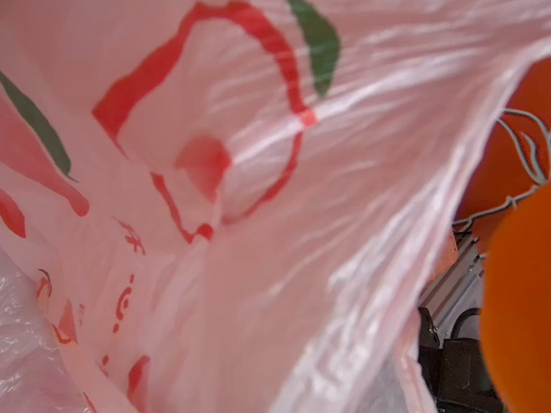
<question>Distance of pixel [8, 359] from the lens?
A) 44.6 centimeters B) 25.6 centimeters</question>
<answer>B) 25.6 centimeters</answer>
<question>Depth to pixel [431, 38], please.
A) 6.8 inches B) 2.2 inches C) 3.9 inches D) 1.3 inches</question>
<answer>B) 2.2 inches</answer>
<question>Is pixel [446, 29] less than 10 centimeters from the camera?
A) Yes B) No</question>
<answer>A) Yes</answer>
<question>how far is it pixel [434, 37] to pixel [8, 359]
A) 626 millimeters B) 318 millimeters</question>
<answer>B) 318 millimeters</answer>
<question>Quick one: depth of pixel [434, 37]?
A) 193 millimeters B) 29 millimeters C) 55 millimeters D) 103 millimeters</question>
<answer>C) 55 millimeters</answer>
